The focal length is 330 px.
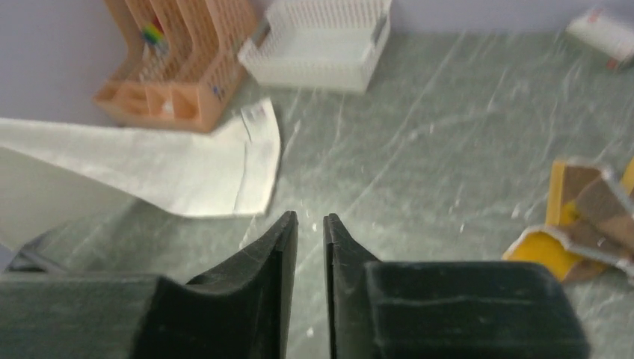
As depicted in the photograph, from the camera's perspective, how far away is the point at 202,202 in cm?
63.9

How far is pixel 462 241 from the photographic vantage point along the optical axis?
1.510ft

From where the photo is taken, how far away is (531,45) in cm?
59.8

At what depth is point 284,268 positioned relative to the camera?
0.083 metres

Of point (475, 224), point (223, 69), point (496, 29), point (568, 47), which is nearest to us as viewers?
point (475, 224)

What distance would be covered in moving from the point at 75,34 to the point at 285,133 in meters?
0.562

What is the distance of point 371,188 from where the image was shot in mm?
546

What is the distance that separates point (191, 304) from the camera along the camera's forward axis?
0.118 ft

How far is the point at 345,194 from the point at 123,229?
0.471 meters

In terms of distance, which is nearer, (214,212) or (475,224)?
(475,224)

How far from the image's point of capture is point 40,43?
2.268 feet

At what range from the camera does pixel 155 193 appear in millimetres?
603

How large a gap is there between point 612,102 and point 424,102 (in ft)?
0.927

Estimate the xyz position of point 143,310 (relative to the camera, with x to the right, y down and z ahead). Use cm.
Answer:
(-1.8, 1.3, 3.2)

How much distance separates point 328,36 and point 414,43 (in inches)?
8.24

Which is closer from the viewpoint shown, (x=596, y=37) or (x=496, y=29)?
(x=596, y=37)

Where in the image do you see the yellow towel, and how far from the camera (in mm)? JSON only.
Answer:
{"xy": [579, 225], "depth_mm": 394}

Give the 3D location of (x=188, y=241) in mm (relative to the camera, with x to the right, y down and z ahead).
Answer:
(-250, 117, 602)
